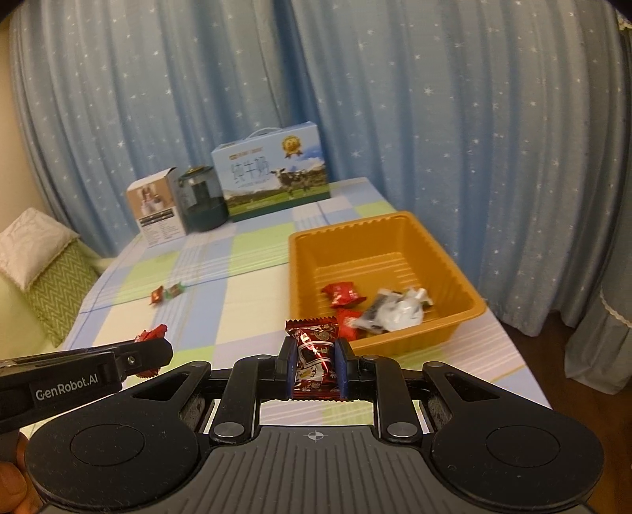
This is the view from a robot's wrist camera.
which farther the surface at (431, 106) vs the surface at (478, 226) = surface at (478, 226)
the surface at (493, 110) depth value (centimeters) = 72.5
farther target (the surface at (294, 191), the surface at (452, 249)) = surface at (452, 249)
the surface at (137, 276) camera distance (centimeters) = 63.2
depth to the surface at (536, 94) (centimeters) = 61.2
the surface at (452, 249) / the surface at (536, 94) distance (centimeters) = 65.3
